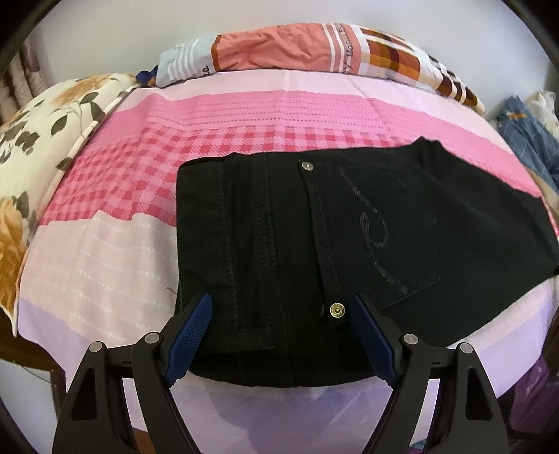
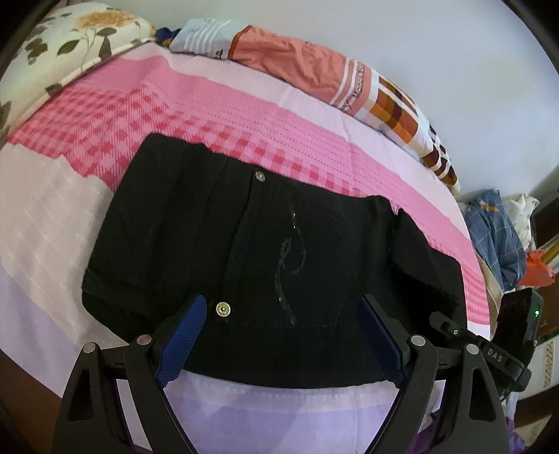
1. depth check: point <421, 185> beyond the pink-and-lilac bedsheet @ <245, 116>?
Yes.
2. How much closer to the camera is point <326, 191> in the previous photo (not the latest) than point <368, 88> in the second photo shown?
23.3cm.
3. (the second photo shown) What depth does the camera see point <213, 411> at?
~10.2cm.
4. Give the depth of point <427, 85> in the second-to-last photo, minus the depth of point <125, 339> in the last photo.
28.6cm.
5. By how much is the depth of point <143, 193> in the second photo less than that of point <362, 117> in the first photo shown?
15.1cm.
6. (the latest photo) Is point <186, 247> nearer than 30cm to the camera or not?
Yes.
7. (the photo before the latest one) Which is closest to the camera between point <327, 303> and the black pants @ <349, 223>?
Point <327, 303>.
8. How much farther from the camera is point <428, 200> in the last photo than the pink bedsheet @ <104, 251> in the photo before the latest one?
27.3cm.
